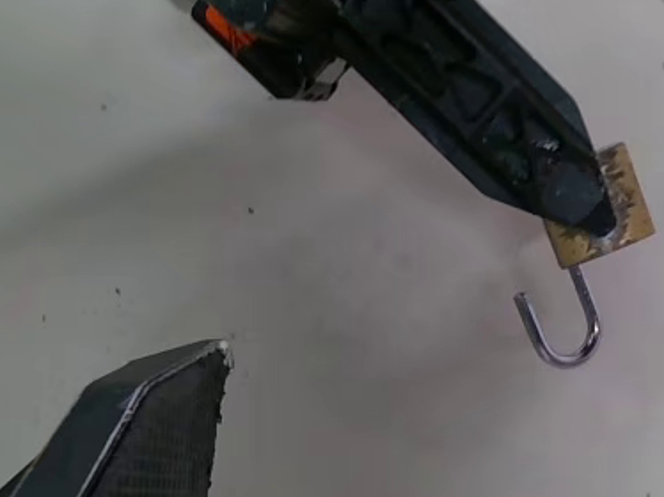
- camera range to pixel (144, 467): 7 cm.
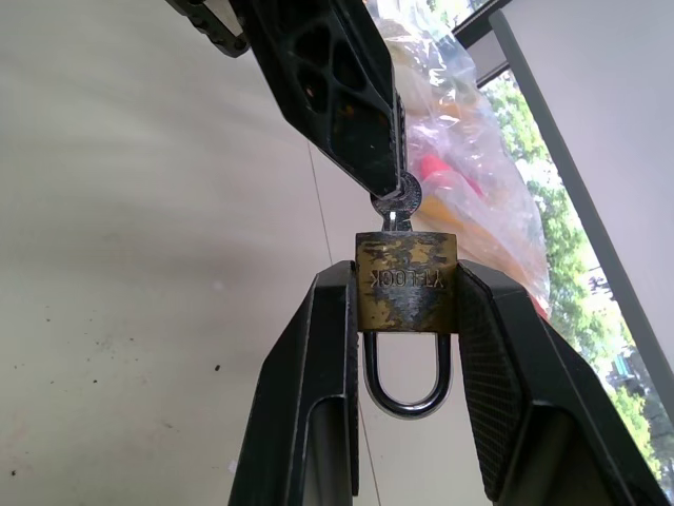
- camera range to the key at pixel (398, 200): 11 cm.
